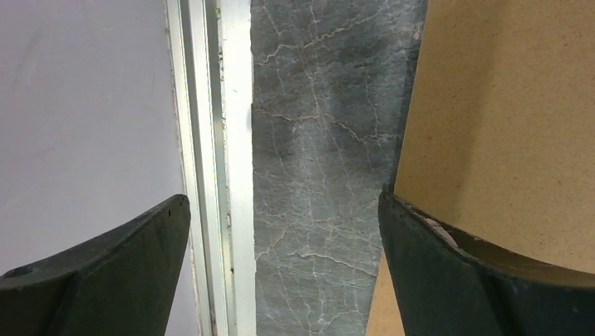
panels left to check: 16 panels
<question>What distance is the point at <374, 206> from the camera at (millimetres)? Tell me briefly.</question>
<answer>About 155 millimeters from the camera.</answer>
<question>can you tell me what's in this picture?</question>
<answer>two dark gripper fingers are over a grey marbled surface with pale veins, with a brown board on the right and a pale panel edged by white strips on the left.</answer>
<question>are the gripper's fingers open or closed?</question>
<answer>open</answer>
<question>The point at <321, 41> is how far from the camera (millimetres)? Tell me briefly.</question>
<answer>It's 135 millimeters away.</answer>
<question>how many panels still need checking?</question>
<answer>16 panels</answer>
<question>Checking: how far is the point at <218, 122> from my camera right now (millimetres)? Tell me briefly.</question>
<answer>195 millimeters, roughly.</answer>
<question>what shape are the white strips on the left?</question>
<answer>long, thin and straight</answer>
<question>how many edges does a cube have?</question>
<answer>12 edges</answer>
